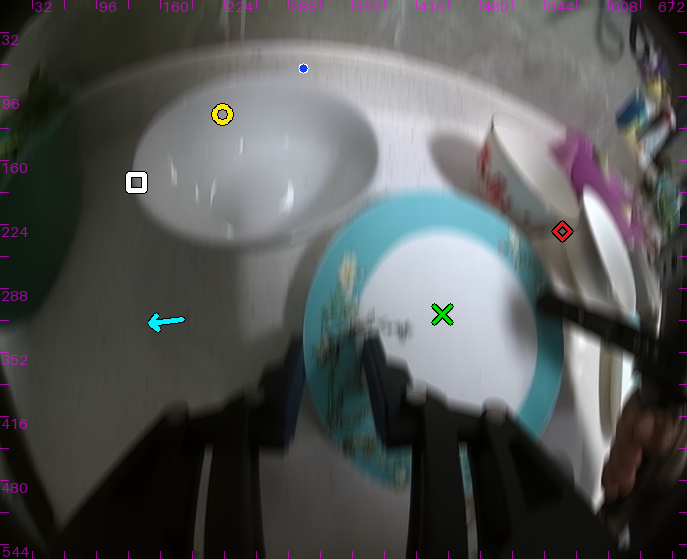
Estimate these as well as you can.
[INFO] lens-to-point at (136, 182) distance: 84 mm.
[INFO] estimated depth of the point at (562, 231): 249 mm.
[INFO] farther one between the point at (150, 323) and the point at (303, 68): The point at (303, 68).
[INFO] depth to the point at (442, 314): 143 mm.
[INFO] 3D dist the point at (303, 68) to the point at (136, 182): 161 mm.
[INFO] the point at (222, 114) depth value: 140 mm.
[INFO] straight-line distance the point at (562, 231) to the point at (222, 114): 387 mm.
